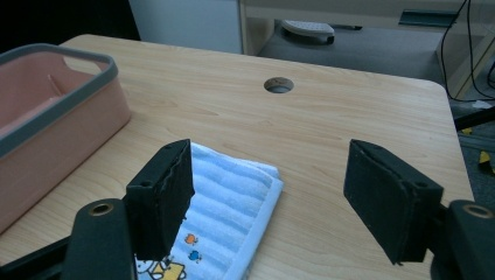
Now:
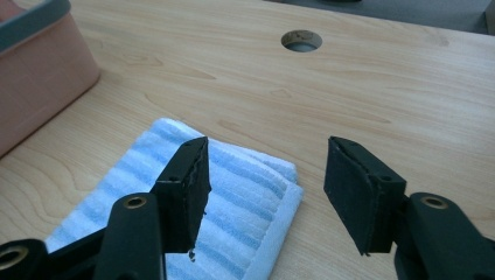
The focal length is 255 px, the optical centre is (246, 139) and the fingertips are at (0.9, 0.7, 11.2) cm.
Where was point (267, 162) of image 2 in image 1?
[259, 167]
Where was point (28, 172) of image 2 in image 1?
[88, 185]
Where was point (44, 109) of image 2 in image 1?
[96, 141]
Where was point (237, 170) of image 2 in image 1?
[240, 173]
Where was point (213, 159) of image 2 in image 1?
[222, 166]
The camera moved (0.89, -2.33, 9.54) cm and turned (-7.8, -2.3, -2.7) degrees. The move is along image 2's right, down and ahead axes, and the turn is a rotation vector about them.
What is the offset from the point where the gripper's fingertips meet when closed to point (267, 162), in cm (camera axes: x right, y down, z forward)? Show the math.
In image 1: (259, 167)
Lens distortion: small
Corrected for the turn = (259, 167) rotated by (7.8, 2.3, 2.7) degrees = (269, 133)
Disparity in y = 133 − 162 = -29 px
Pixels from centre = 133 − 139 = -6 px
Depth = (focal length × move down − pixels from centre × move ahead) ÷ disparity = (255 × (-2.33) − (-6) × 9.54) ÷ (-29) = (-594.15 − (-57.24)) ÷ (-29) = -536.91 ÷ (-29) = 18.5 cm
Right of the camera = (x − centre x) × depth ÷ focal length = (267 − 246) × 18.5 ÷ 255 = 1.5 cm
Down from the camera = (y − centre y) × depth ÷ focal length = (162 − 139) × 18.5 ÷ 255 = 1.7 cm
Offset = (right, down, depth) − fingertips = (1.5, 1.7, 18.5) − (0.9, 0.7, 11.2) = (0.6, 1.0, 7.3) cm
Would closing now pinch that exact spot? no
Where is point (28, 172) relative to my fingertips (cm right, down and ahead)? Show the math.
In image 1: (88, 185)
Lens distortion: small
Corrected for the turn = (88, 185) rotated by (7.8, 2.3, 2.7) degrees = (103, 142)
Disparity in x = 103 − 28 = 75 px
Pixels from centre = 103 − 246 = -143 px
Depth = (focal length × move right − pixels from centre × move ahead) ÷ disparity = (255 × 0.89 − (-143) × 9.54) ÷ 75 = (226.95 − (-1364.22)) ÷ 75 = 1591.17 ÷ 75 = 21.2 cm
Right of the camera ≈ -18.4 cm
Down from the camera ≈ 2.7 cm
Offset = (right, down, depth) − fingertips = (-18.4, 2.7, 21.2) − (0.9, 0.7, 11.2) = (-19.3, 2.0, 10.0) cm
Would closing now pinch that exact spot? no
